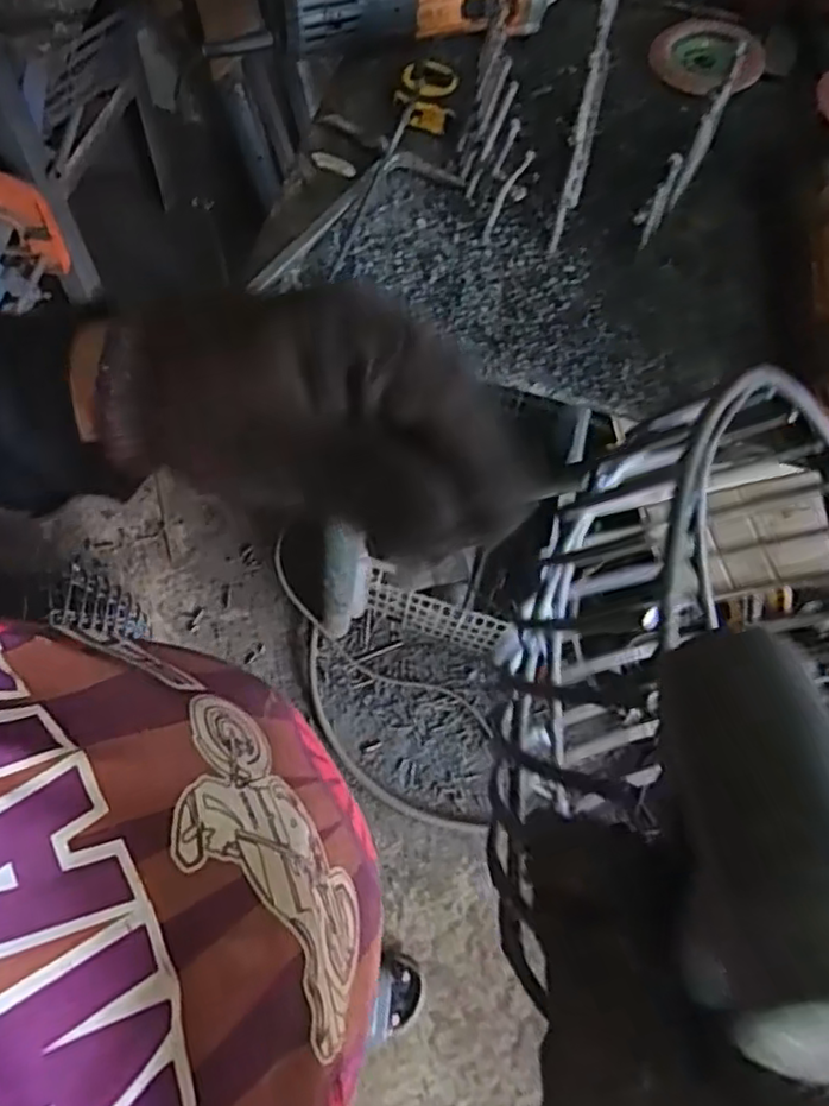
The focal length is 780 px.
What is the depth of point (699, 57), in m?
0.64
